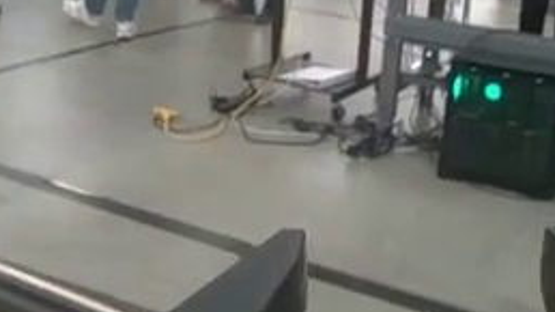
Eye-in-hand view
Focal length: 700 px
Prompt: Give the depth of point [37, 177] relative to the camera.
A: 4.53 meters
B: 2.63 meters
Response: B

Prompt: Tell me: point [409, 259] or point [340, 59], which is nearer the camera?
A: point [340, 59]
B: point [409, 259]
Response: B

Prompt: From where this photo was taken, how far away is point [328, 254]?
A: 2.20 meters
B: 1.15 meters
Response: A

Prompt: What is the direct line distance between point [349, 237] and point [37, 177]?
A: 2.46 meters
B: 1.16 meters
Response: B

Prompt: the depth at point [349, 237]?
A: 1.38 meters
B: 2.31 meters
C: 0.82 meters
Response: B

